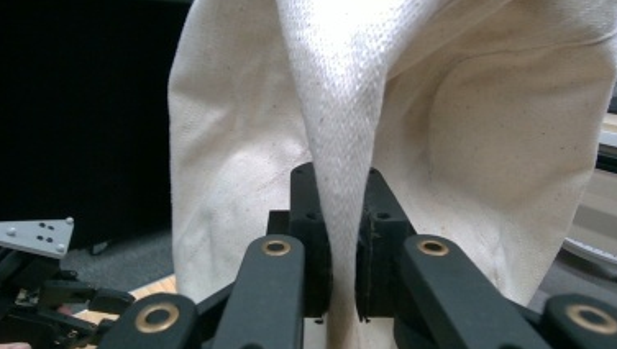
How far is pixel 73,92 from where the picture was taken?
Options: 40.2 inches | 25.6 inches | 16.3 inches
40.2 inches

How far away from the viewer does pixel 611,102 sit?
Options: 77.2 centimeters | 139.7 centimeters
139.7 centimeters

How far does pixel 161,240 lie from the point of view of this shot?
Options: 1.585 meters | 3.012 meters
1.585 meters

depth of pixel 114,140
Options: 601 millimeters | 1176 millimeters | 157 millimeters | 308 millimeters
1176 millimeters

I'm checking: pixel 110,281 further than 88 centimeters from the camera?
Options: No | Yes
Yes

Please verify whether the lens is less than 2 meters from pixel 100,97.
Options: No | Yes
Yes

